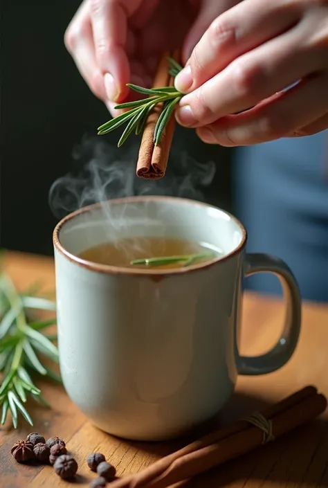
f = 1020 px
the cinnamon stick bundle located at column 147, row 146 z distance from camera ... 439 millimetres
estimated depth of point column 69, row 288 ... 438 millimetres
more distant: point column 192, row 7 or point column 188, row 388 ... Point column 192, row 7
